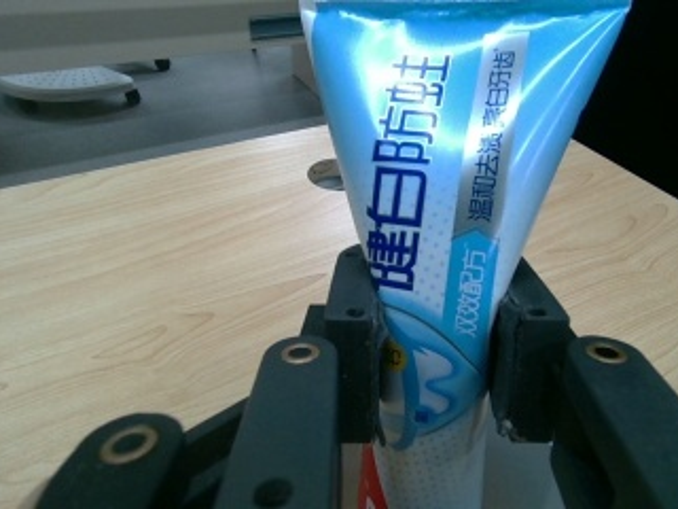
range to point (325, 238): 32.5 cm
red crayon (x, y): not found
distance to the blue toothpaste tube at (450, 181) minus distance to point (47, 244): -24.0 cm
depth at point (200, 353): 25.0 cm
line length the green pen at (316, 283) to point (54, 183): no green pen in view
